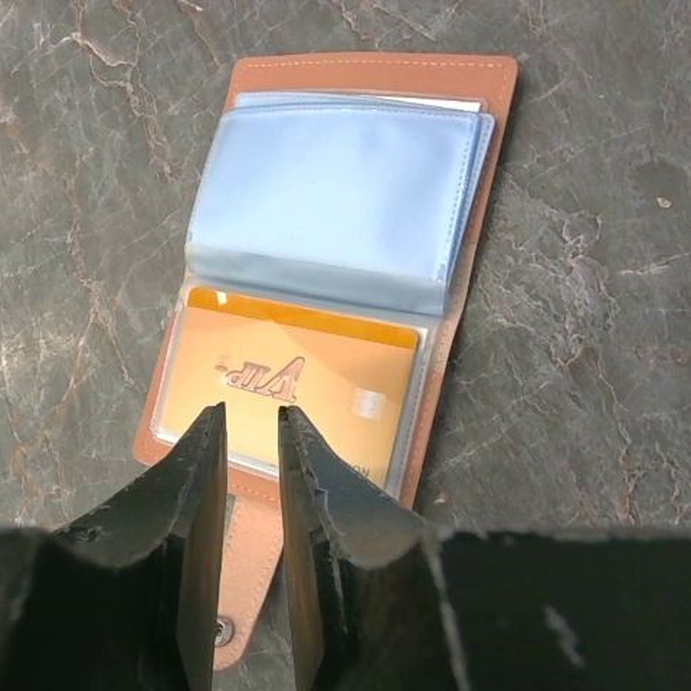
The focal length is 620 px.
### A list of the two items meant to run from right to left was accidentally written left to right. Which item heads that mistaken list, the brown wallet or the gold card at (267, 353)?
the gold card

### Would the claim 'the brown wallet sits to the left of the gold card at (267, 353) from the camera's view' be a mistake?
yes

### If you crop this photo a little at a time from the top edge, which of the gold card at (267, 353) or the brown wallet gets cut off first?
the brown wallet

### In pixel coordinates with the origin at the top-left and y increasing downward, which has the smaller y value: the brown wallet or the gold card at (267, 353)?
the brown wallet

